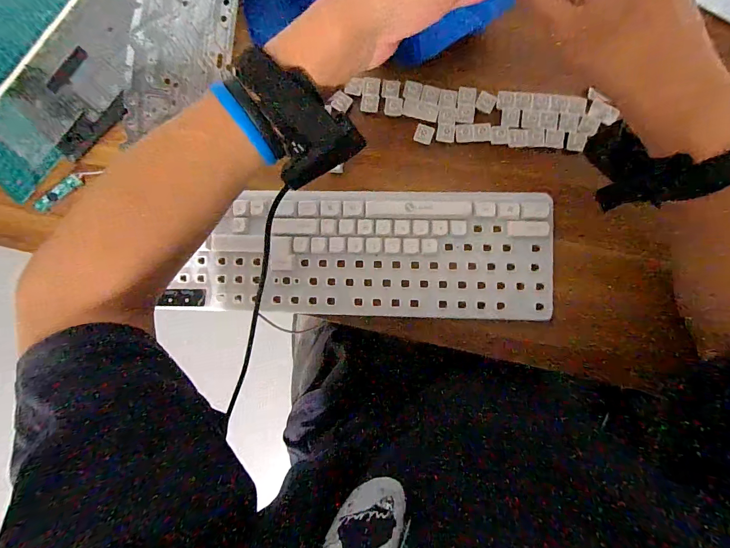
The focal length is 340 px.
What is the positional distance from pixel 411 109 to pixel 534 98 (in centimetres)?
12.4

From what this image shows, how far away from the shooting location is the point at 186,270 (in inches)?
14.53

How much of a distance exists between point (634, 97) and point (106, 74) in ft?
1.59

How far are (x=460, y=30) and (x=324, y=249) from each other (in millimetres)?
247

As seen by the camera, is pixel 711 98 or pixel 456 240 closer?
pixel 711 98

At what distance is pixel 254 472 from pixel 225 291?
0.902ft

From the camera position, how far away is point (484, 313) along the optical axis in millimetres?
347

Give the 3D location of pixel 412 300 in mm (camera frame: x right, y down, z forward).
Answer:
(48, 28, 354)

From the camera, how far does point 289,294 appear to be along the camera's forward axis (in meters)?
0.36

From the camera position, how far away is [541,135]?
0.35 m

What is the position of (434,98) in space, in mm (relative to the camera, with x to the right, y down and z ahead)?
(71, -181, 354)

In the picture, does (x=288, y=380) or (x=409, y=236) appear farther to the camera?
(x=288, y=380)

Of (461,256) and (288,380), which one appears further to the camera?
(288,380)

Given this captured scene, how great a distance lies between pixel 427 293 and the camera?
0.35 metres

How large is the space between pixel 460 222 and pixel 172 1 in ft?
1.25

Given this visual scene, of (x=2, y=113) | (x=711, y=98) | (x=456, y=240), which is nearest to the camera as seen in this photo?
(x=711, y=98)

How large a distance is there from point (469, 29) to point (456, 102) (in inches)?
2.45

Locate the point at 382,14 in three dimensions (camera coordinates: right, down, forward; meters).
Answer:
(0.011, -0.167, 0.221)

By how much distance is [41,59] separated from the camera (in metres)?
0.36

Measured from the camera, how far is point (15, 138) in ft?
1.29

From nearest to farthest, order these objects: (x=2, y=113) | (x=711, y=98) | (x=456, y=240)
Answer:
(x=711, y=98) → (x=456, y=240) → (x=2, y=113)

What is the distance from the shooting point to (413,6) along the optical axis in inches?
8.90

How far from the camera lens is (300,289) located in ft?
1.18
